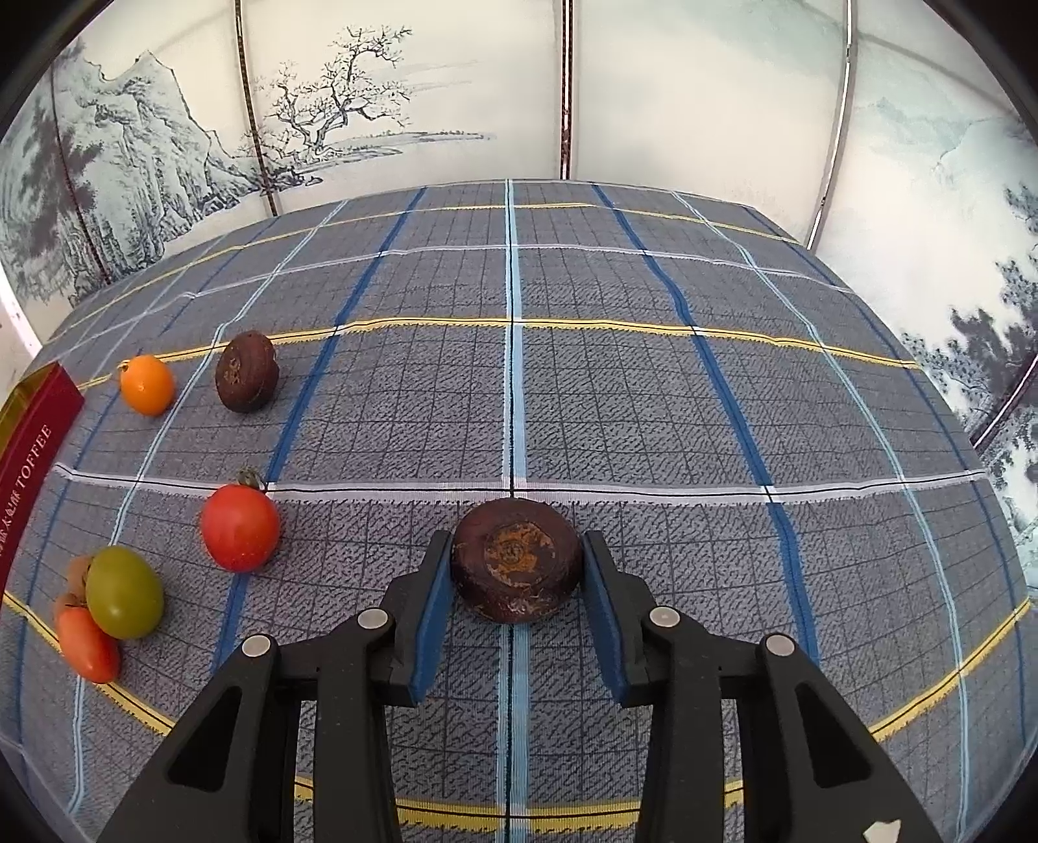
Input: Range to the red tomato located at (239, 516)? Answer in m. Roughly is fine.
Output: Looking through the camera, the red tomato located at (239, 516) is about 0.11 m away.
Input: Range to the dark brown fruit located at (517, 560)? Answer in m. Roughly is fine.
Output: Looking through the camera, the dark brown fruit located at (517, 560) is about 0.10 m away.
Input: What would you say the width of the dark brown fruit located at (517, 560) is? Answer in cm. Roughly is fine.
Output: A gripper closing on the dark brown fruit located at (517, 560) needs an opening of about 4 cm.
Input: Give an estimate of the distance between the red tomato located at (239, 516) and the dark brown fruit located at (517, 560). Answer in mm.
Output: A string stretched from the red tomato located at (239, 516) to the dark brown fruit located at (517, 560) would measure 94 mm.
